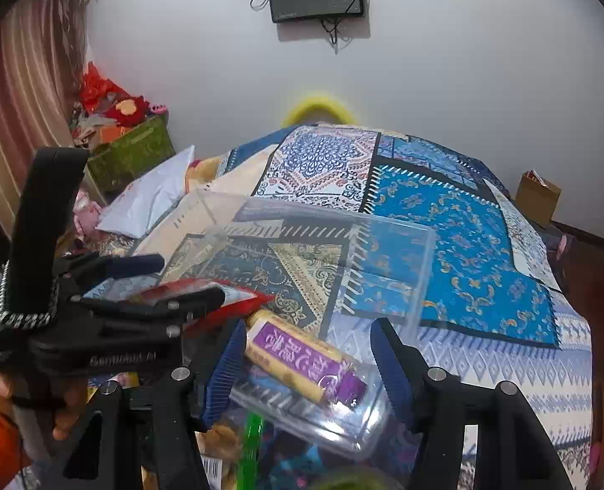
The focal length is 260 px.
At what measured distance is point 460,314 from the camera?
0.200 meters

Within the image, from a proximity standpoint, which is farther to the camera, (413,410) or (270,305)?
(270,305)

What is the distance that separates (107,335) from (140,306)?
28 millimetres

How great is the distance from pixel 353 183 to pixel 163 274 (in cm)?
29.5

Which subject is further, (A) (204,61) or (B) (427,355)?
(A) (204,61)

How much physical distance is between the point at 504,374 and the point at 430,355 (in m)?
0.080

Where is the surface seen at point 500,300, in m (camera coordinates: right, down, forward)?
(0.205, 0.054, 0.206)

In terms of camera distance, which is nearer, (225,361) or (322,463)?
(225,361)

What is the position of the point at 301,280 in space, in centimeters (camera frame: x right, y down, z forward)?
(0.0, 3.6, 25.6)

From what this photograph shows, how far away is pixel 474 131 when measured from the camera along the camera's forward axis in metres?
0.931

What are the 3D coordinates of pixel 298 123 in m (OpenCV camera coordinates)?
(-0.020, -0.612, 1.201)

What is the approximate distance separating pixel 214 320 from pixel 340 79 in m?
1.176

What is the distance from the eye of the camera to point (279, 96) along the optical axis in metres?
1.139

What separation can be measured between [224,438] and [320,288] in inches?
6.27

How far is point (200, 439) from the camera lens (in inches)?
4.98

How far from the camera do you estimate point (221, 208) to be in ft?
1.253

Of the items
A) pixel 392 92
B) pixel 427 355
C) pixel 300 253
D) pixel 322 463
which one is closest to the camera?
pixel 322 463

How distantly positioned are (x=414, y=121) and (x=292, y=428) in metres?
1.239

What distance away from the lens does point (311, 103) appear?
111.1cm

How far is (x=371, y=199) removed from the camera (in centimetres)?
33.7

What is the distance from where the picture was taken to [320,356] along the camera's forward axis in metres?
0.177

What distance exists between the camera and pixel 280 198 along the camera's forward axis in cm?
35.9

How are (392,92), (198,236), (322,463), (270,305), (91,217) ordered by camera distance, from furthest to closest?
(392,92)
(91,217)
(198,236)
(270,305)
(322,463)
